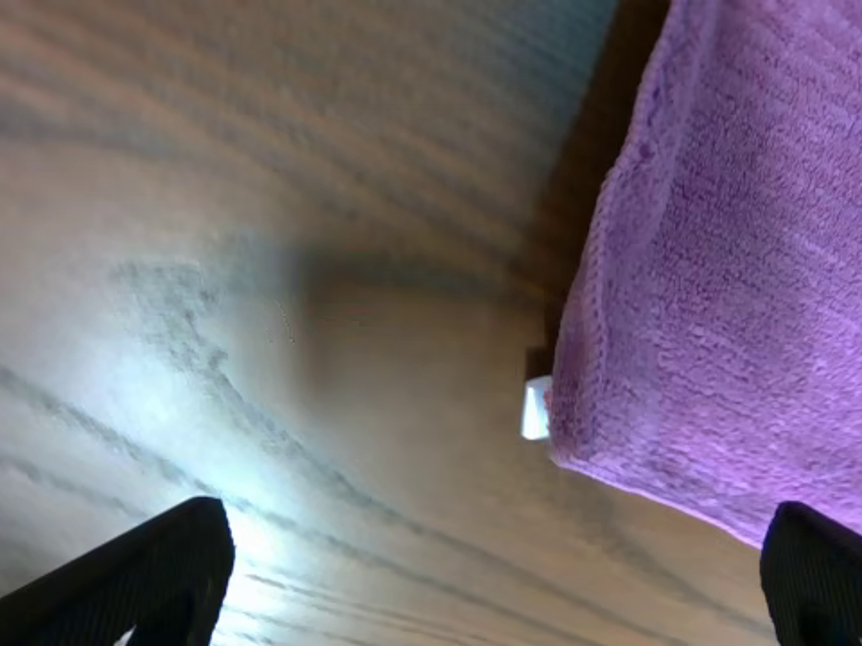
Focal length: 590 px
What is the distance between the camera and the cloth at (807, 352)? Use centimeters. No need to be exact. Just the number. Answer: 18
The cloth sits on which side of the fingers, left or right? Answer: right
